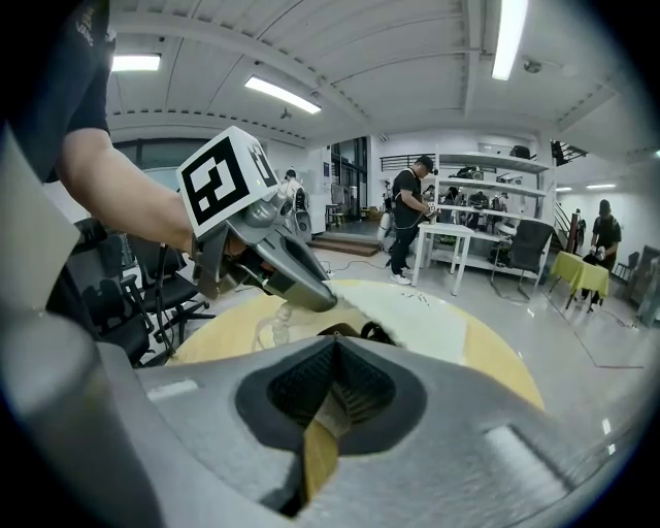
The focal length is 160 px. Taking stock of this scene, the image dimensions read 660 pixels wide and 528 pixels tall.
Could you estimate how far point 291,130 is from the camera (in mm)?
3162

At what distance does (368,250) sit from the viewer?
3.234 m

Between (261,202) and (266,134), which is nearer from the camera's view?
(261,202)

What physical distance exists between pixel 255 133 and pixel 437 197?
392.5 cm

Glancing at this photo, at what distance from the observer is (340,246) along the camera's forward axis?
3.474 m

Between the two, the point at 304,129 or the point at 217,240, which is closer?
the point at 217,240

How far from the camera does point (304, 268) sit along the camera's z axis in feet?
0.541

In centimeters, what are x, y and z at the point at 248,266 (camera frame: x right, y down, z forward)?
(-8.5, 0.7, 14.5)

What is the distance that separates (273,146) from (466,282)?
15.782 ft

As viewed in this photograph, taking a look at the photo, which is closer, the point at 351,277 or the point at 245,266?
the point at 245,266

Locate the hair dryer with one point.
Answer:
(375, 334)

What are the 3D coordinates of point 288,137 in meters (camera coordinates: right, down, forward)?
(-1.160, -3.154, 3.345)

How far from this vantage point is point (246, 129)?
2547mm

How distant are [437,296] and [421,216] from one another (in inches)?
38.52

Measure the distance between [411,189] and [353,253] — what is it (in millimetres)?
1876

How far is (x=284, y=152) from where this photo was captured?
11.417 feet

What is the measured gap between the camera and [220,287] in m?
0.151

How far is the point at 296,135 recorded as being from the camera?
348.9 cm
